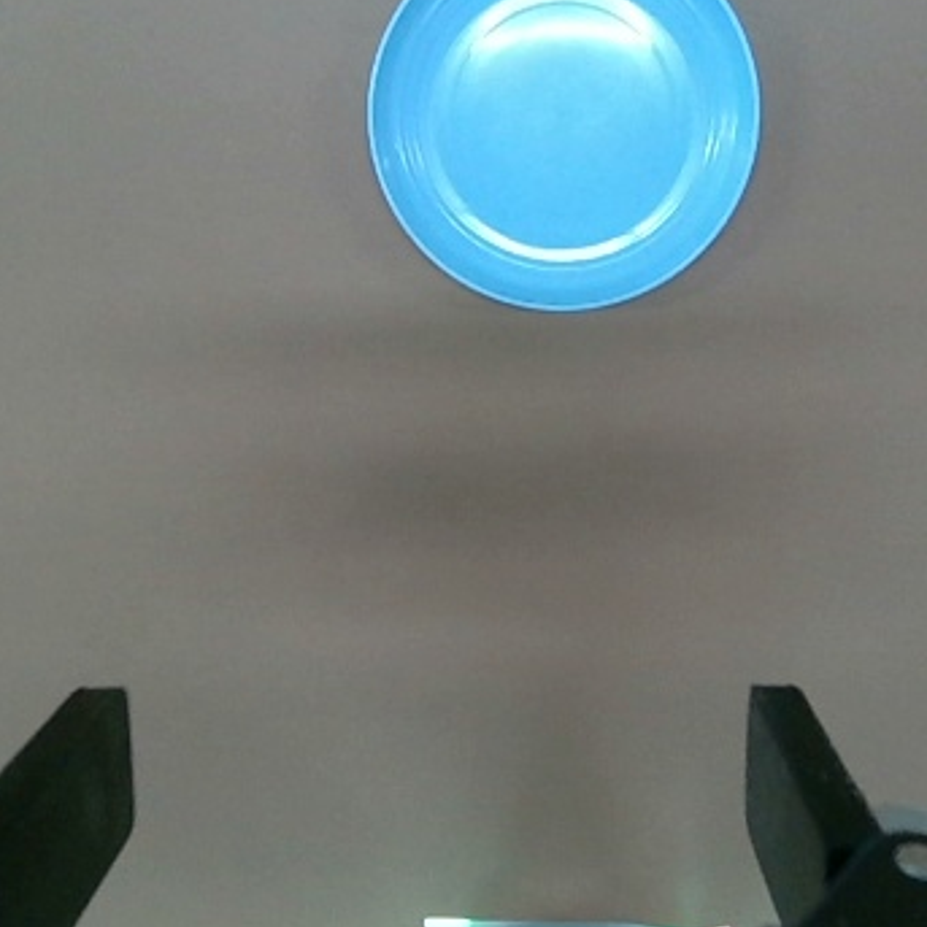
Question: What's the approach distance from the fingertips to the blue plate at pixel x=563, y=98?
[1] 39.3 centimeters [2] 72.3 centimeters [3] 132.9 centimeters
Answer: [1]

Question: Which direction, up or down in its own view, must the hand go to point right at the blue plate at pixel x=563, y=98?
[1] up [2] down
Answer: [1]

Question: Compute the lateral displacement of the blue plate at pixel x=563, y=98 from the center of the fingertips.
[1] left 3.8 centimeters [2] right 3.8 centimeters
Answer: [2]

